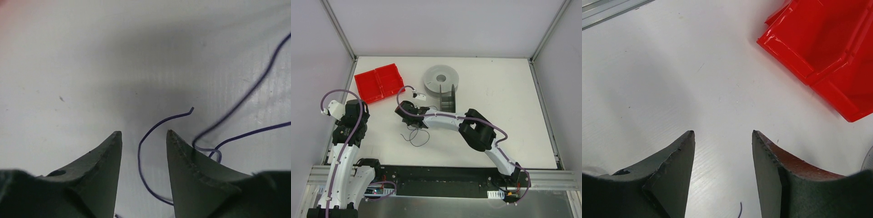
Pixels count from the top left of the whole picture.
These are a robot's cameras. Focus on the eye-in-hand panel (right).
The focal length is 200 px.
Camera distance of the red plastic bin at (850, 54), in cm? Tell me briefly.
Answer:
The camera is separated from the red plastic bin at (850, 54) by 30 centimetres.
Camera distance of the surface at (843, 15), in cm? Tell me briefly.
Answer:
The camera is separated from the surface at (843, 15) by 35 centimetres.
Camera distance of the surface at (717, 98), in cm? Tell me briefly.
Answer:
The camera is separated from the surface at (717, 98) by 32 centimetres.
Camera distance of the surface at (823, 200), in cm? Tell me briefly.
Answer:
The camera is separated from the surface at (823, 200) by 5 centimetres.
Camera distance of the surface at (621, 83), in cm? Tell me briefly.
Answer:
The camera is separated from the surface at (621, 83) by 27 centimetres.
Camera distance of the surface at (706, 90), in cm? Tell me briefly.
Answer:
The camera is separated from the surface at (706, 90) by 31 centimetres.
